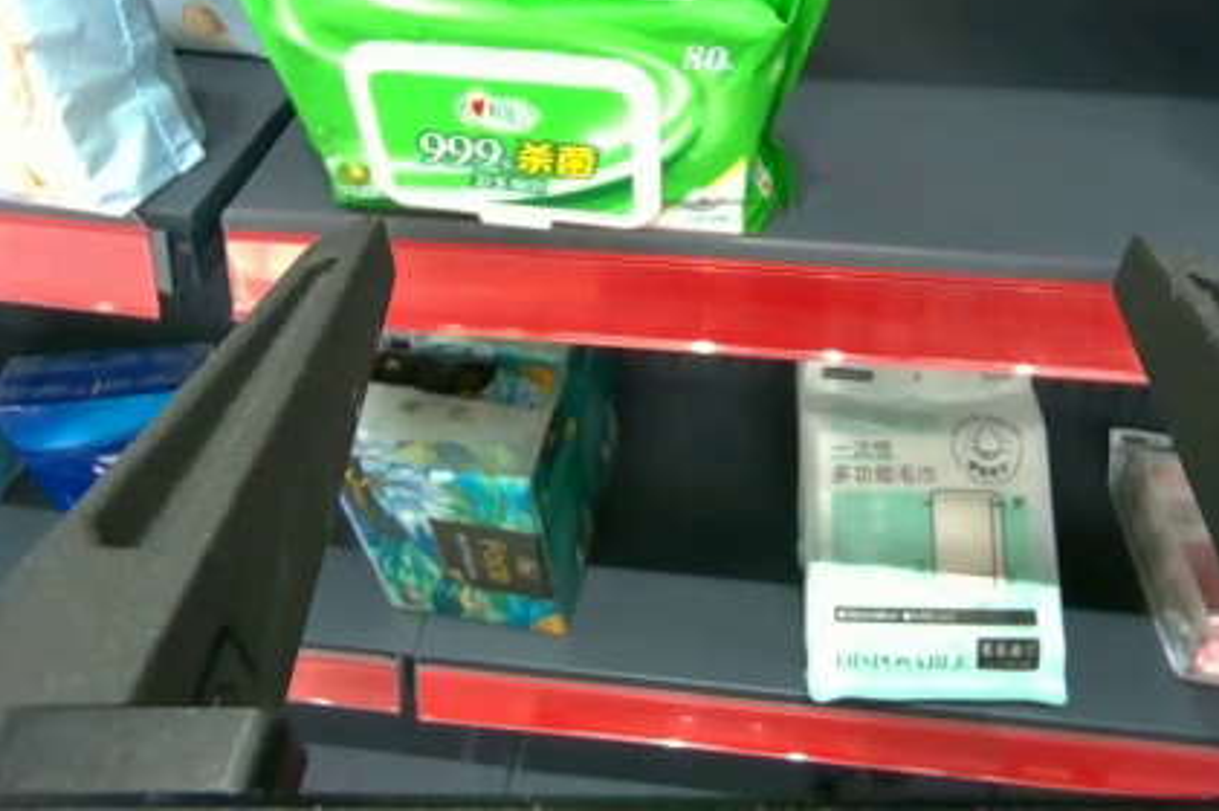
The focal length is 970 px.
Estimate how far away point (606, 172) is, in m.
0.352
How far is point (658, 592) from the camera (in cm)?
69.3
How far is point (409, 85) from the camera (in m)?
0.338
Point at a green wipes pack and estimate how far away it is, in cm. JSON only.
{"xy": [537, 73], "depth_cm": 32.9}
